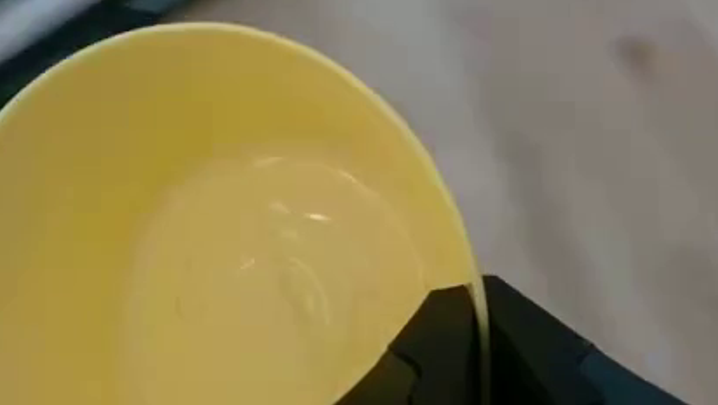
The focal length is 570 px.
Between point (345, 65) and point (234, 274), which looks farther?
point (345, 65)

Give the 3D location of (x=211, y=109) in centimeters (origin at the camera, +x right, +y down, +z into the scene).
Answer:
(-3.3, -2.1, 13.2)

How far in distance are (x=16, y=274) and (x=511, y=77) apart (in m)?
0.281

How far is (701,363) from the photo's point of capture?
24.4 cm

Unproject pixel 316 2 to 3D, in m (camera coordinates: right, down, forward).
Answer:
(-0.032, -0.153, 0.435)

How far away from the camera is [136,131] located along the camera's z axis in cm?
13.6

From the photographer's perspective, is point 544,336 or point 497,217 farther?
point 497,217

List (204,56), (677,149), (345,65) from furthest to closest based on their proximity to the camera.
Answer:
(345,65), (677,149), (204,56)

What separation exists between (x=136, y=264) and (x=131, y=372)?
0.089 ft

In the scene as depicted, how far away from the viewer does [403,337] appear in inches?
3.11

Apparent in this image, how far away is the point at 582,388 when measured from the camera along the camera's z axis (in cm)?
6.2

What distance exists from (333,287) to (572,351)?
0.071m

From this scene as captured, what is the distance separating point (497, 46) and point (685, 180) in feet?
0.462

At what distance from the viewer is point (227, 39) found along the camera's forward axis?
11.4 cm

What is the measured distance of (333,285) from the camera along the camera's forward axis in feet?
0.437

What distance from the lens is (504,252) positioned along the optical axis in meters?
0.307

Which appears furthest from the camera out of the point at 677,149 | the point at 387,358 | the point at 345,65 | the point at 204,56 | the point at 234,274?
the point at 345,65

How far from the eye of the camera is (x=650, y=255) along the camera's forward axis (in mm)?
270

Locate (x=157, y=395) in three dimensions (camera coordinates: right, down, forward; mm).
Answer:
(-50, 48, 145)

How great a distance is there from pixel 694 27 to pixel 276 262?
28.1cm

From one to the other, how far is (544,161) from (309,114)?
0.725 ft

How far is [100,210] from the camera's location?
144mm

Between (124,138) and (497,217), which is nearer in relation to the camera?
(124,138)
